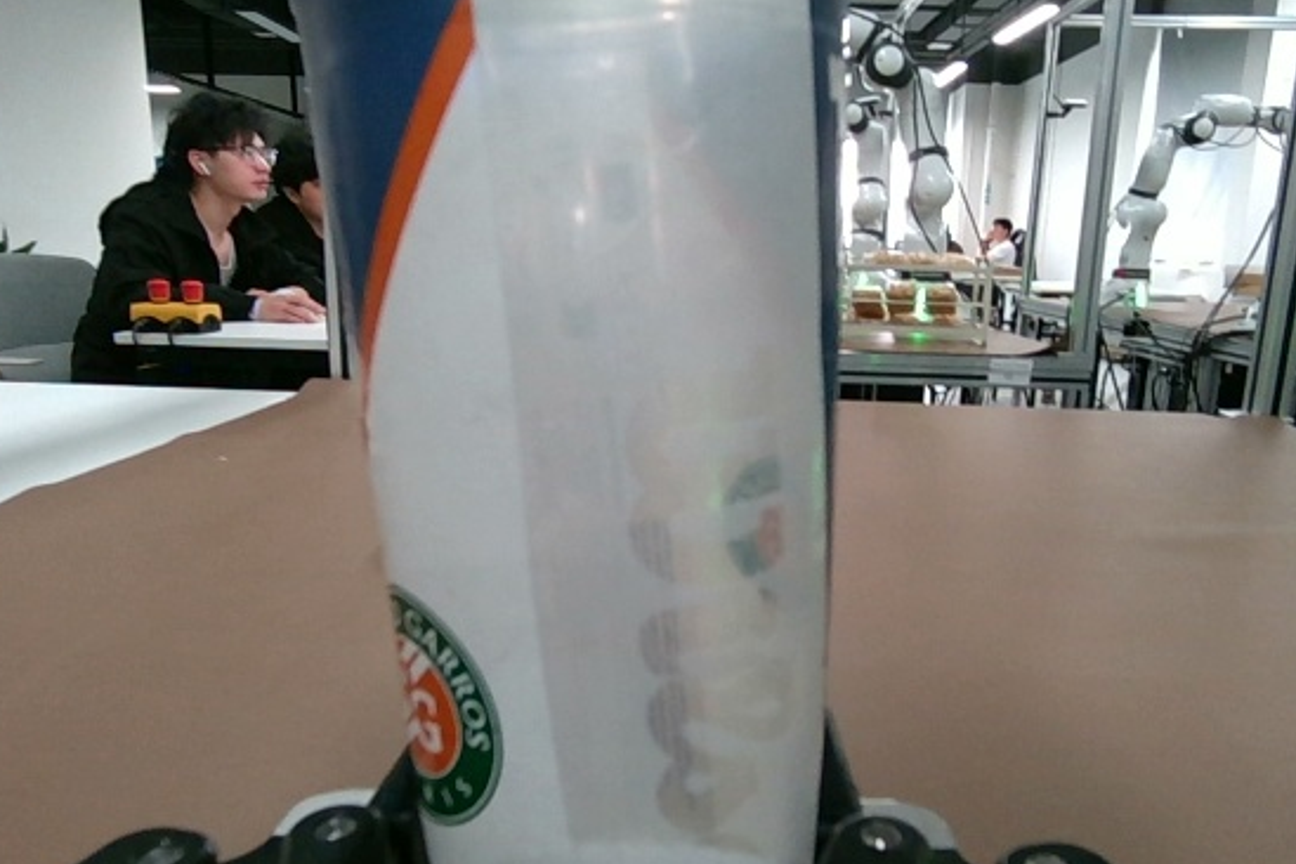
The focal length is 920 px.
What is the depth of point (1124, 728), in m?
0.381
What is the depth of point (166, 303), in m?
1.828
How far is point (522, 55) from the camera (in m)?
0.085
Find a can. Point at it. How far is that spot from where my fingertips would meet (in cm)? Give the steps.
Where the fingertips would meet: pixel (631, 786), depth ≈ 16.4 cm
Can: pixel (574, 69), depth ≈ 8.5 cm
Forward = object depth - fingertip depth = 8.5 - 16.4 = -7.9 cm
Right of the fingertips ≈ 0.0 cm
Down from the fingertips ≈ -9.7 cm
Distance = √(forward² + right² + down²) = √((-7.9)² + 0.0² + (-9.7)²) = 12.5 cm
